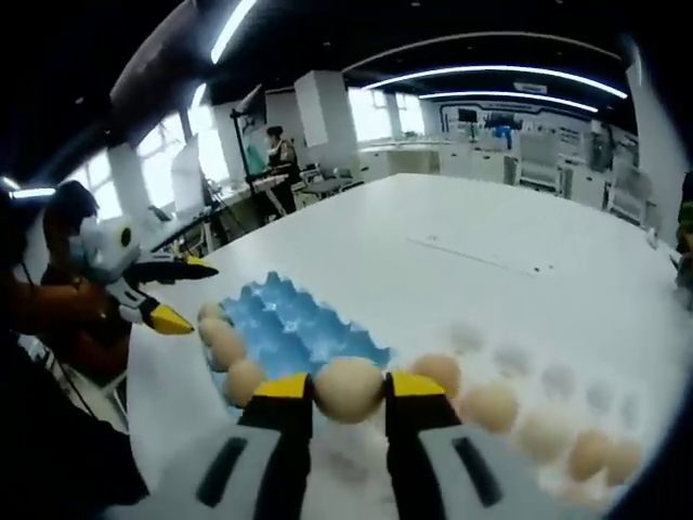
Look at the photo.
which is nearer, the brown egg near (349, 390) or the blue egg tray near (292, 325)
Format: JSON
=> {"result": "brown egg"}
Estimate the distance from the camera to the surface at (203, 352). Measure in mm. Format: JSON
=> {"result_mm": 250}
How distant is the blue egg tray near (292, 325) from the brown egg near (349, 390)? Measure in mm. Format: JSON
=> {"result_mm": 138}
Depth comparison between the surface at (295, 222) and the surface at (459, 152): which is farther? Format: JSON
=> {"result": "surface at (459, 152)"}
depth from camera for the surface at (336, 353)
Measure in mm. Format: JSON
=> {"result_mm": 202}
